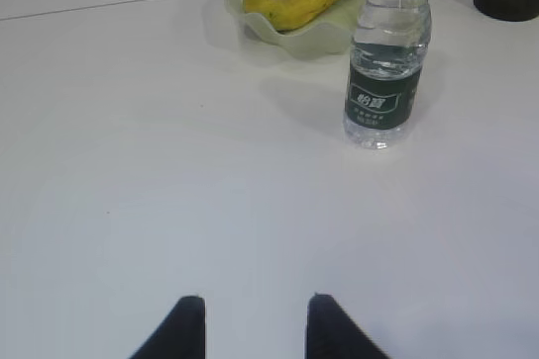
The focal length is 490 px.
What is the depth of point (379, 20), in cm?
36.2
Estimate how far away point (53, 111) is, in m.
0.521
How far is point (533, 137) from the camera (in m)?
0.449
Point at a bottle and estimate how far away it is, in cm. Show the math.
Position in the image: (386, 68)
Edges: (350, 53), (421, 71)
Size in pixels = sqrt((421 - 350)^2 + (71 - 53)^2) = 73 px
True size ≈ 5.9 cm
Depth = focal length * true size / size in pixels = 490 * 5.9 / 73 = 39.6 cm
